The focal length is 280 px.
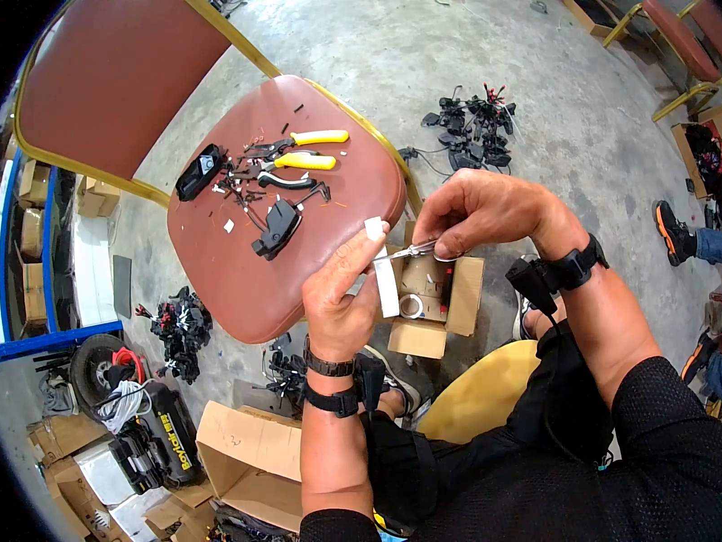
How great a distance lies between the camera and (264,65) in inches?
16.94

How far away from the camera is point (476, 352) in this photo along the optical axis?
755 millimetres

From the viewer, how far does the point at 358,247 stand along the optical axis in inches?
10.01

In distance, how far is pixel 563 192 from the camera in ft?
2.200

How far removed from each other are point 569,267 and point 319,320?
250 millimetres

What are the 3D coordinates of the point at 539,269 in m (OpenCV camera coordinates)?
(0.185, -0.002, 0.246)

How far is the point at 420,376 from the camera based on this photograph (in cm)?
77.6

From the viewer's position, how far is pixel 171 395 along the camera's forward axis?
948 millimetres

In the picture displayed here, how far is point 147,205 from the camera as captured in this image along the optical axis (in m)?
1.089

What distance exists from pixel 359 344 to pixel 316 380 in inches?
2.77

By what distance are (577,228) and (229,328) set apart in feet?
1.605

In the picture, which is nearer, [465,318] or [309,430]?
[309,430]

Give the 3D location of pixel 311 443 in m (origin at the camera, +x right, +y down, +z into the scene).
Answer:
(-0.065, 0.208, 0.287)

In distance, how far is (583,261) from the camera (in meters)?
0.204

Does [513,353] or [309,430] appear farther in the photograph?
[513,353]

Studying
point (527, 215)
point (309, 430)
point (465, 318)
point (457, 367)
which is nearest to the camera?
point (527, 215)

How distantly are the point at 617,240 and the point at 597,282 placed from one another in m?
0.744

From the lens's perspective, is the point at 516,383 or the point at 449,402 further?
the point at 449,402

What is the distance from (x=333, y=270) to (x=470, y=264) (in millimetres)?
468

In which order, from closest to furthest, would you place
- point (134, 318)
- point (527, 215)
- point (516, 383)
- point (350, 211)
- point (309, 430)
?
point (527, 215), point (309, 430), point (350, 211), point (516, 383), point (134, 318)

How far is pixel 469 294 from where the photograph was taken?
0.621 metres

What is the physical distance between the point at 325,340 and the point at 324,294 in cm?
5.2

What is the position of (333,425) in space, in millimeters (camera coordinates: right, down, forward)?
(-35, 179, 286)
